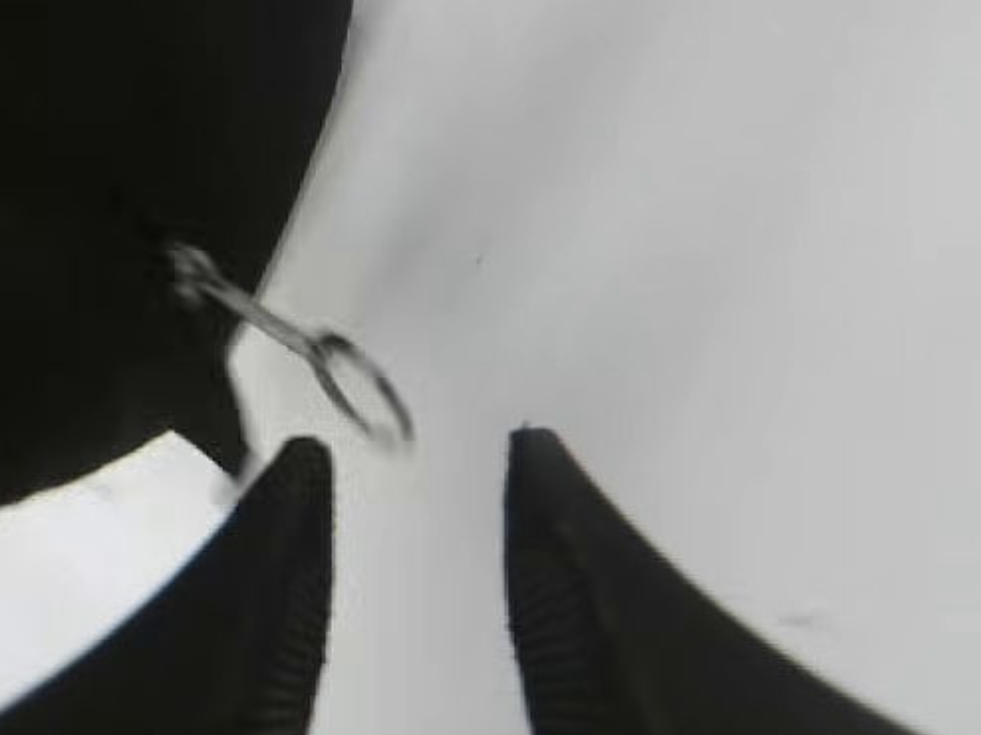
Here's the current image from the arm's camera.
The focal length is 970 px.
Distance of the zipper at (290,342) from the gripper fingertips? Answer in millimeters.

Approx. 190 mm

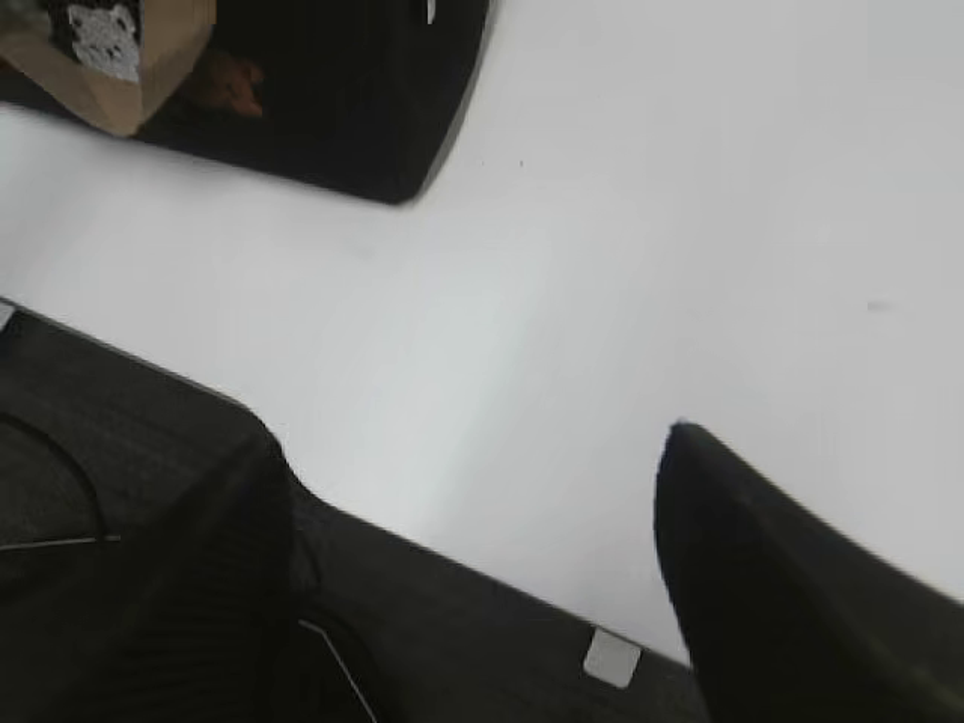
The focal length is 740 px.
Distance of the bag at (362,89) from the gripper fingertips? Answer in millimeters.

Approx. 212 mm

